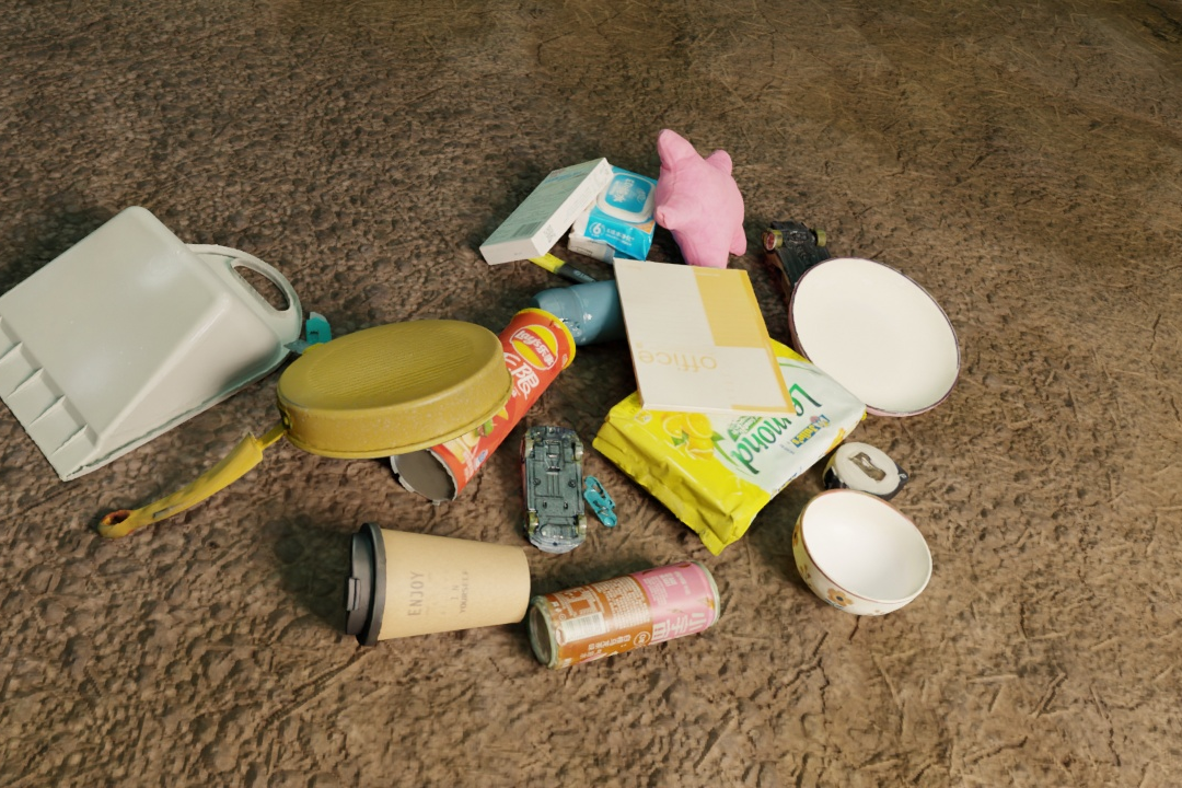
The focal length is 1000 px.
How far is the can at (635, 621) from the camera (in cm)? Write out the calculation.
Edges: (529, 638), (718, 592)
Actual span across the line of sight: about 15.4 cm
Span in the image = sqrt((718 - 529)^2 + (638 - 592)^2) = 195 px
Distance = focal length * actual span / span in the image = 1000 * 15.4 / 195 = 79.0 cm
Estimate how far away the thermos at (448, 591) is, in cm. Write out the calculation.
Edges: (347, 581), (528, 602)
Actual span across the line of sight: about 14.0 cm
Span in the image = sqrt((528 - 347)^2 + (602 - 581)^2) = 182 px
Distance = focal length * actual span / span in the image = 1000 * 14.0 / 182 = 76.9 cm
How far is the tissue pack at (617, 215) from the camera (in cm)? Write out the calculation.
Edges: (632, 172), (602, 261)
Actual span across the line of sight: about 10.7 cm
Span in the image = sqrt((632 - 602)^2 + (261 - 172)^2) = 94 px
Distance = focal length * actual span / span in the image = 1000 * 10.7 / 94 = 113.8 cm
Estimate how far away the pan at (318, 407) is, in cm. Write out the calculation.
Edges: (103, 517), (507, 399)
Actual span across the line of sight: about 34.7 cm
Span in the image = sqrt((507 - 103)^2 + (517 - 399)^2) = 421 px
Distance = focal length * actual span / span in the image = 1000 * 34.7 / 421 = 82.4 cm
